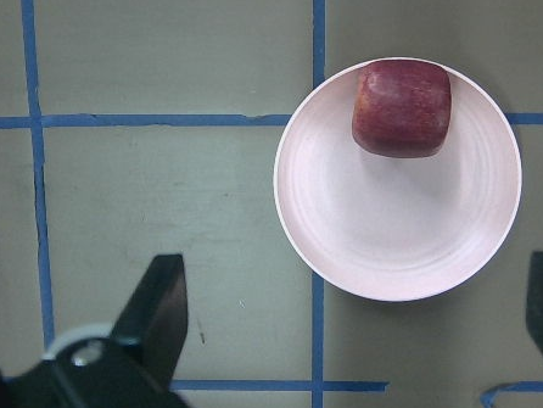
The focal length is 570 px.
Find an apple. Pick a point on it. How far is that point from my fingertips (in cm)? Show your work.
Where the fingertips would meet: at (355, 268), depth ≈ 15.9 cm
Apple: at (403, 96), depth ≈ 38.9 cm
Ahead = object depth − fingertip depth = 38.9 − 15.9 = 23.0 cm
Right of the fingertips ≈ 4.9 cm
Down from the fingertips ≈ -6.2 cm
Total distance = √(ahead² + right² + down²) = √(23.0² + 4.9² + (-6.2)²) = 24.3 cm
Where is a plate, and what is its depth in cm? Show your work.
Pixel: (392, 229)
Edge pixels: (274, 178), (519, 186)
Size in pixels = √((519 − 274)² + (186 − 178)²) = 245 px
Real size ≈ 19.4 cm
Depth = focal length × real size / size in pixels = 570 × 19.4 / 245 = 45.1 cm
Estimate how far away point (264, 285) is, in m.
0.49
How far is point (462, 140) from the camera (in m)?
0.47
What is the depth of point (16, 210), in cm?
48.5
